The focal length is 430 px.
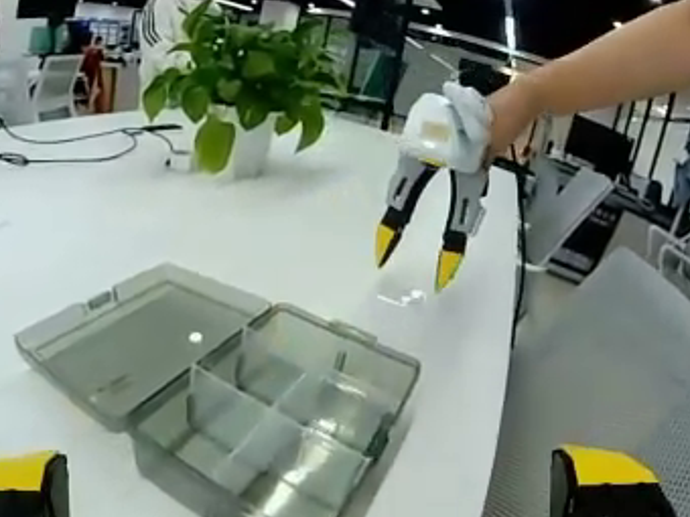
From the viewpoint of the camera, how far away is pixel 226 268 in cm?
43.4

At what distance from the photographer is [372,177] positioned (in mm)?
956

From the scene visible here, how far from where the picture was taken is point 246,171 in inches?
28.73

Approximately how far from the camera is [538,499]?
0.751ft

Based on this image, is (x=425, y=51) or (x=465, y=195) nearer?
(x=465, y=195)

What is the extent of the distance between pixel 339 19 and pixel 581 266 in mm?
4214

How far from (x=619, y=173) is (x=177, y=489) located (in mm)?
3676

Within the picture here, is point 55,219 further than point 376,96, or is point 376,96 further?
point 376,96

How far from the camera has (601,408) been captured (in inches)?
9.93

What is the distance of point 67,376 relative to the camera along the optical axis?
0.684ft

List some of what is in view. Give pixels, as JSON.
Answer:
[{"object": "box", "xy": [254, 416]}]

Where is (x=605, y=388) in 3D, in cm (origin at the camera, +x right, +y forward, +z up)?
(19.5, 26.4, -9.3)

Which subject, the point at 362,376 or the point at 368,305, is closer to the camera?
the point at 362,376

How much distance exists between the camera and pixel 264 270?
1.475ft

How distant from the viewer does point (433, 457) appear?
0.266 metres

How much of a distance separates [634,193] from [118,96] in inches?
196.22

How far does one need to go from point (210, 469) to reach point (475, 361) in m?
0.263

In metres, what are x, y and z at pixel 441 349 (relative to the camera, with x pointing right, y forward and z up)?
(0.092, 0.390, -0.085)
